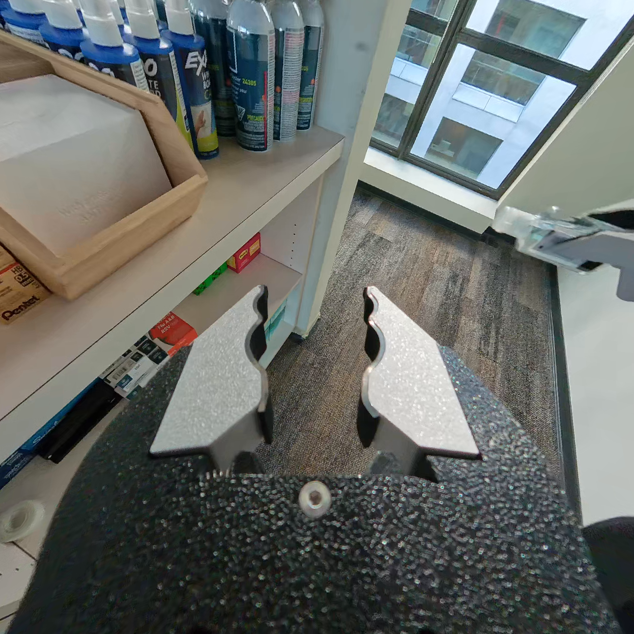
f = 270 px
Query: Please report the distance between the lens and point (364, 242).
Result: Close to 173.3 cm.
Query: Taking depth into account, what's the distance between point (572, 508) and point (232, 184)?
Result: My estimate is 156.7 cm.
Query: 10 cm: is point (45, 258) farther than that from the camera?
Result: yes
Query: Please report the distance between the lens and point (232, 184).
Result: About 40.9 cm.
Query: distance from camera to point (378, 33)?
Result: About 43.2 cm.
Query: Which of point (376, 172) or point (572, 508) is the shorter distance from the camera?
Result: Point (572, 508) is closer to the camera.
